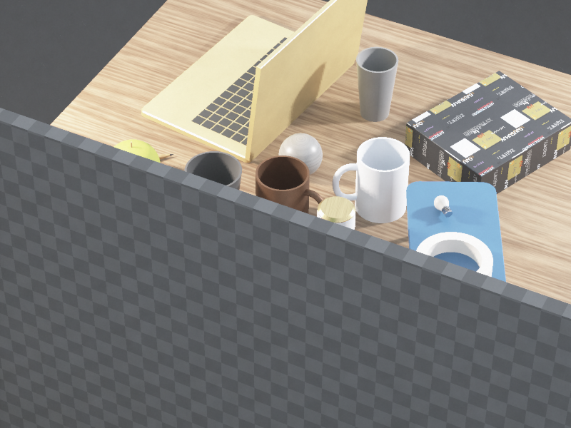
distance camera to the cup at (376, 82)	275 centimeters
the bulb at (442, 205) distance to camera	251 centimeters
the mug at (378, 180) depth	259 centimeters
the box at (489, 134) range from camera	270 centimeters
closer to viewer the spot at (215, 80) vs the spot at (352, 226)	the spot at (352, 226)
